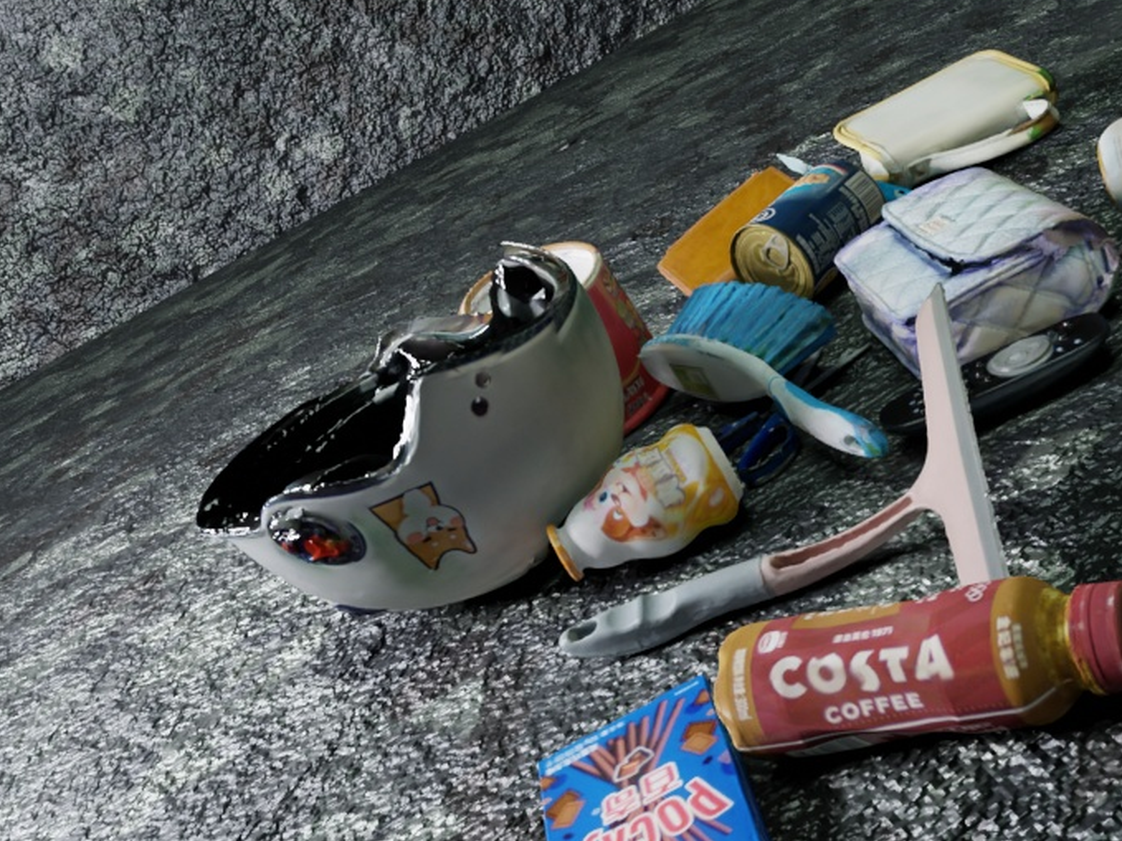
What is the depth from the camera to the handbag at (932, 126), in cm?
122.6
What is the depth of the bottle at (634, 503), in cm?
85.8
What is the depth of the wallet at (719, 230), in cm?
125.6
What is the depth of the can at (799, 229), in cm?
114.8
